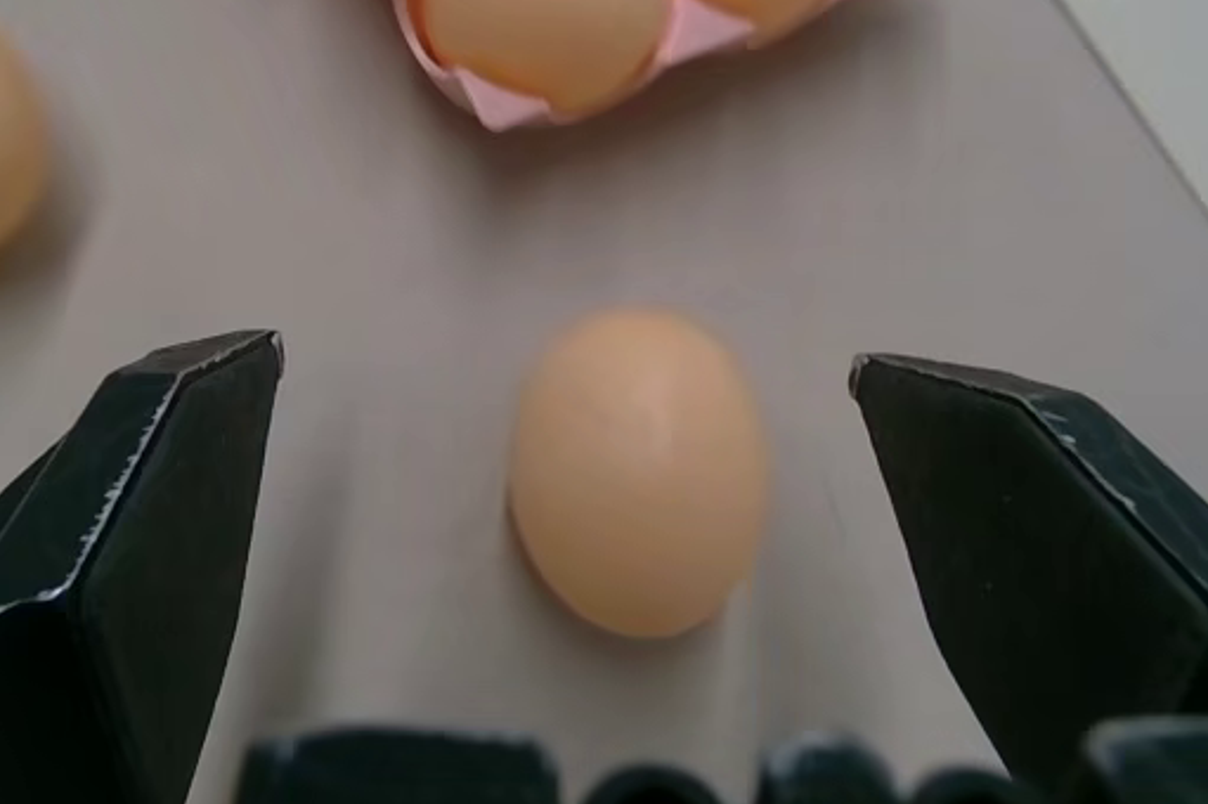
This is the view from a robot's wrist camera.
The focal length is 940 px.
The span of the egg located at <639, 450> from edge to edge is 3.6 centimeters.
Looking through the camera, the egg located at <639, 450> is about 12.3 centimeters away.
